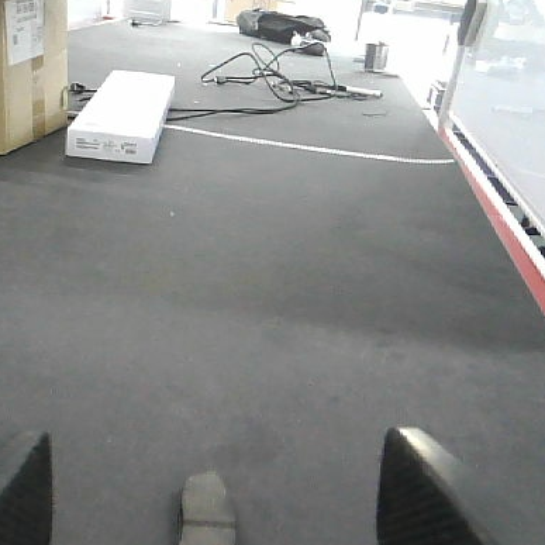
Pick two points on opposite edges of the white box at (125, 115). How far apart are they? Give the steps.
True size ≈ 14.3 cm
Endpoints: (80, 111), (163, 120)
Apparent size = sqrt((163 - 80)^2 + (120 - 111)^2) = 83 px
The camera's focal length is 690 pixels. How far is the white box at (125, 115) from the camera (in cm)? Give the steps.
Depth = focal length * true size / apparent size = 690 * 14.3 / 83 = 118.9 cm
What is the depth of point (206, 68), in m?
2.167
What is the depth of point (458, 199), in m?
1.140
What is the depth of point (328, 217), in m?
1.005
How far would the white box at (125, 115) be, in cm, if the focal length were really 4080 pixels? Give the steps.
Depth = focal length * true size / apparent size = 4080 * 14.3 / 83 = 702.9 cm
